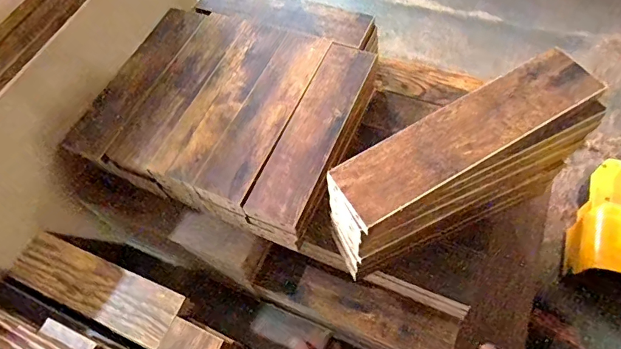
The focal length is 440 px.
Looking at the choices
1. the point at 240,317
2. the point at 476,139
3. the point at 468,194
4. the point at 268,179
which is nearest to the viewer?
the point at 476,139

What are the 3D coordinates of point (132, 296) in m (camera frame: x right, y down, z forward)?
(-0.199, 0.136, 0.490)

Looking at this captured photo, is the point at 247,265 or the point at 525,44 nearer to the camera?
the point at 247,265

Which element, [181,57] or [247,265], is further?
[181,57]

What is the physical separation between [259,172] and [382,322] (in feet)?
0.758

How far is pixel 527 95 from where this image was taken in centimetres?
38.7

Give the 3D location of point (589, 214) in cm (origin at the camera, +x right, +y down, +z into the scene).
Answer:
(46.5, 6.6, 73.4)

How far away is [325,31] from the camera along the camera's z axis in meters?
0.579

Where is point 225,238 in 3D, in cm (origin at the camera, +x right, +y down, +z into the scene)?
(-10.2, 7.6, 52.7)

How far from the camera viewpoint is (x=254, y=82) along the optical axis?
1.811 ft

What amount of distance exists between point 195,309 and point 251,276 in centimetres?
12.2

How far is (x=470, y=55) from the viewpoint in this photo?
1.064 m

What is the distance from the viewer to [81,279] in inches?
20.06

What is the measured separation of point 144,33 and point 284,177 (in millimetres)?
310

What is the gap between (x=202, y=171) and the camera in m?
0.487

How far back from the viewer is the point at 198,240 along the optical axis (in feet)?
1.736

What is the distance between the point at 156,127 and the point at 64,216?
18.0 cm

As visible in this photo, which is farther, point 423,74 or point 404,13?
point 404,13

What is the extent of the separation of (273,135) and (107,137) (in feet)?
0.662

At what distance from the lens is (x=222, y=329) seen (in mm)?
590

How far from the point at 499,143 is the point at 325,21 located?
1.030ft

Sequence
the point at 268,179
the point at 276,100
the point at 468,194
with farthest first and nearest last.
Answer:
1. the point at 276,100
2. the point at 268,179
3. the point at 468,194

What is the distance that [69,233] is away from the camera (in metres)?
0.577
